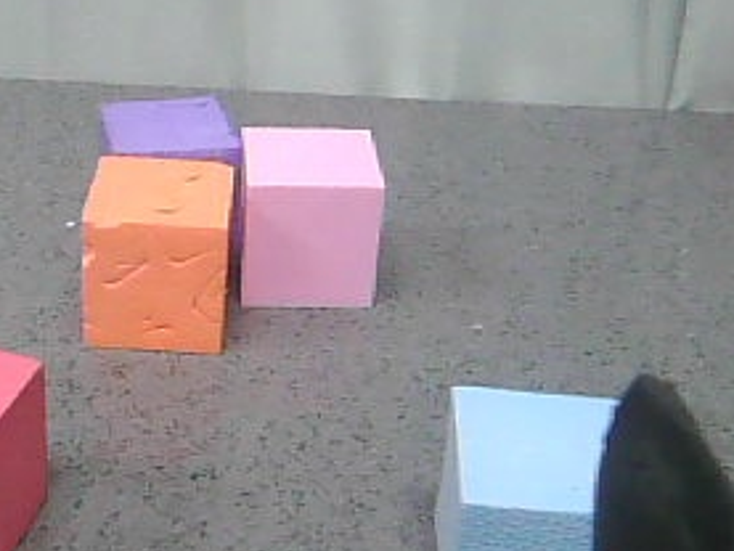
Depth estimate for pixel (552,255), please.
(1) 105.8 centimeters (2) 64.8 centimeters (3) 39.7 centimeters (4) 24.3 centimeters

(2) 64.8 centimeters

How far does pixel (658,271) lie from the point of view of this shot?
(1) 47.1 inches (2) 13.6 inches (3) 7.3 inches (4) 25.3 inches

(4) 25.3 inches

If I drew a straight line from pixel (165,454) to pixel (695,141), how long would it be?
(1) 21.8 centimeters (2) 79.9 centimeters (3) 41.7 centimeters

(3) 41.7 centimeters

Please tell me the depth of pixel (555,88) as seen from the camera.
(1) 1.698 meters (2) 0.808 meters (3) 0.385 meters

(2) 0.808 meters

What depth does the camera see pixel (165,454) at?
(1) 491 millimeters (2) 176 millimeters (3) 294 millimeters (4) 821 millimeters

(1) 491 millimeters

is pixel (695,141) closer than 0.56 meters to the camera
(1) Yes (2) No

(2) No

